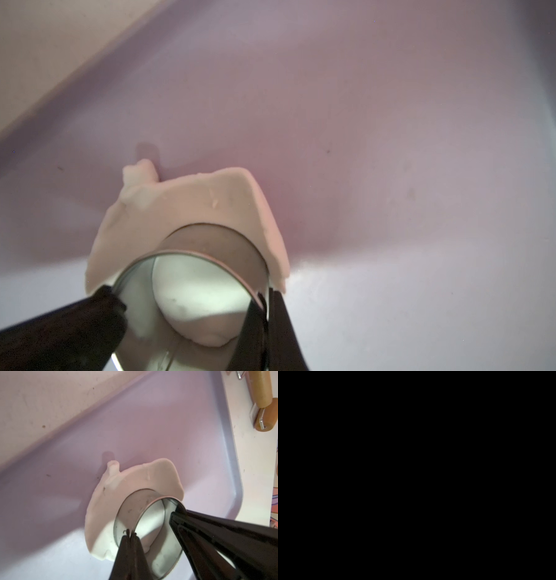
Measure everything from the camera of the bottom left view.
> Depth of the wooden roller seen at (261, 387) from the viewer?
Around 22.1 cm.
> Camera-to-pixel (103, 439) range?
Approximately 10.0 cm.
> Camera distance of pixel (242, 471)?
Approximately 26.4 cm.
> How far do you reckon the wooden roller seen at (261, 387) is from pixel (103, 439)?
27.8 cm
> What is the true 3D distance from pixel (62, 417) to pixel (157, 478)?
Looks like 9.4 cm.
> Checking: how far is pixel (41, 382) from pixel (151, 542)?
My estimate is 15.5 cm.
